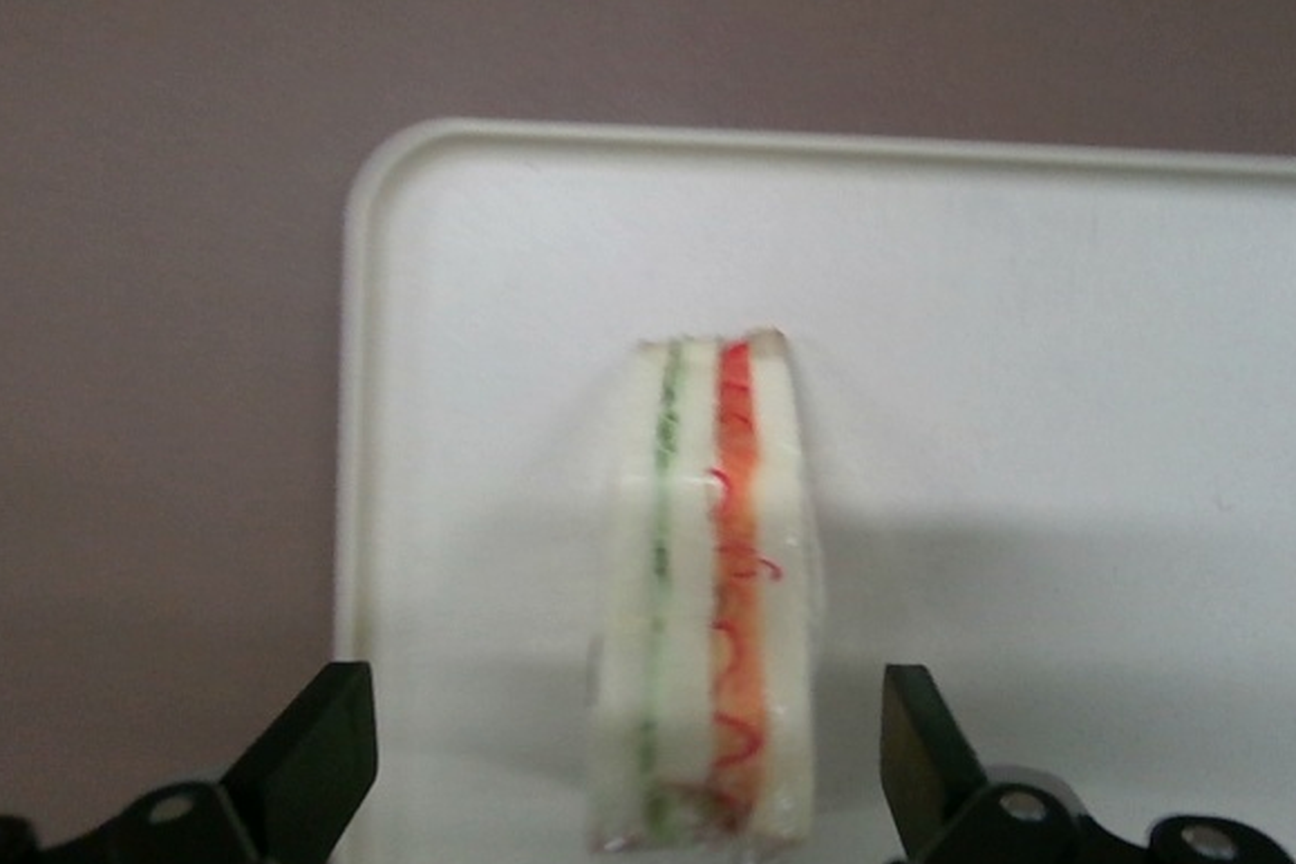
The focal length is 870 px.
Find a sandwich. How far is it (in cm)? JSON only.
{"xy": [708, 589], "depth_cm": 19.6}
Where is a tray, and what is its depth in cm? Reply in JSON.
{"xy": [1097, 341], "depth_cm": 27.1}
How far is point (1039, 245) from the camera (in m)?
0.270
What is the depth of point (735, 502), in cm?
20.6
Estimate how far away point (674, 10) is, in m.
0.271
